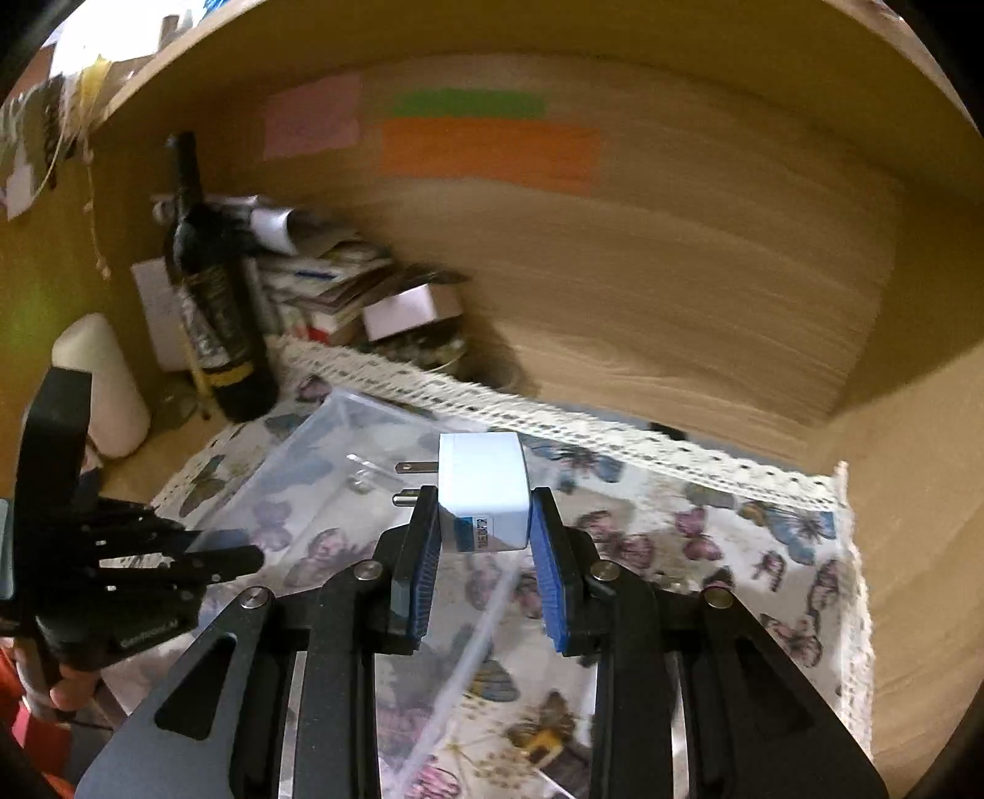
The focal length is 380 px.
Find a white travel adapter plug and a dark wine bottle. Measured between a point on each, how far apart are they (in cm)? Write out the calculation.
White travel adapter plug: pixel (483, 484), depth ≈ 11.7 cm
Dark wine bottle: pixel (206, 256), depth ≈ 23.7 cm
Gap in the image plane ≈ 27.6 cm
Depth gap = 23.7 - 11.7 = 12.0 cm
Distance = √(gap in the image plane² + depth gap²) = √(27.6² + 12.0²) = 30.1 cm
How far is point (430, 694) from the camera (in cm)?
17.1
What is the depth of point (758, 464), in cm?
28.1
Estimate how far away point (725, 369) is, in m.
0.32
